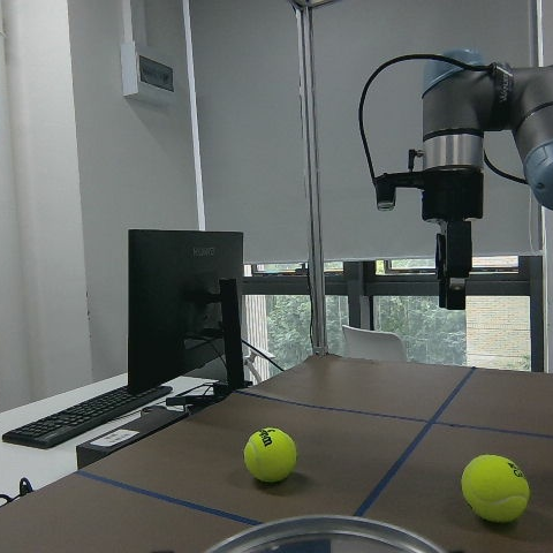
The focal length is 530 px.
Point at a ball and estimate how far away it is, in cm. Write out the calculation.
Location: (494, 486)
Edge pixels: (495, 455), (495, 521)
Apparent span = 521 − 455 = 66 px
Real span ≈ 6.6 cm
Distance = focal length × real span / apparent span = 530 × 6.6 / 66 = 53.0 cm
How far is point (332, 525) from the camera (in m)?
0.57
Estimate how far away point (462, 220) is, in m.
0.64
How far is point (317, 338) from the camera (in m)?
1.41
